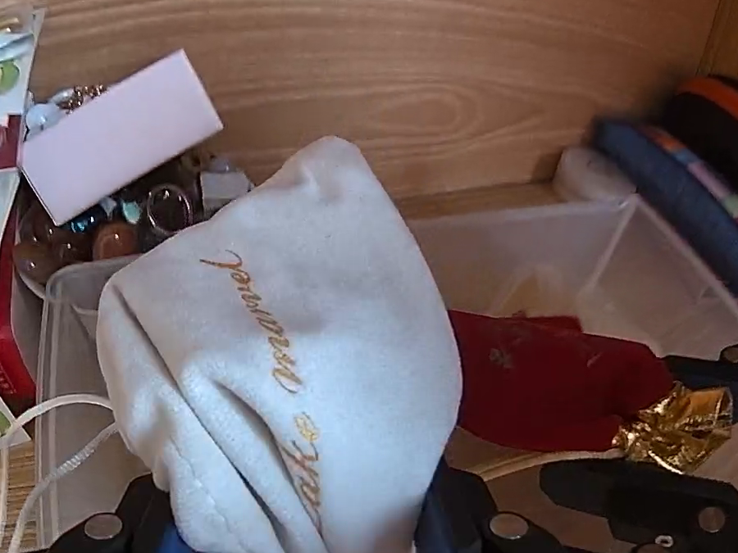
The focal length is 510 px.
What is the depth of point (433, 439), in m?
0.092
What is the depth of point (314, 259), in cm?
9.8
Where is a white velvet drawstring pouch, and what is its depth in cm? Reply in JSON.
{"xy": [278, 355], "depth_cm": 8.5}
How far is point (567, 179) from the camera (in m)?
0.322
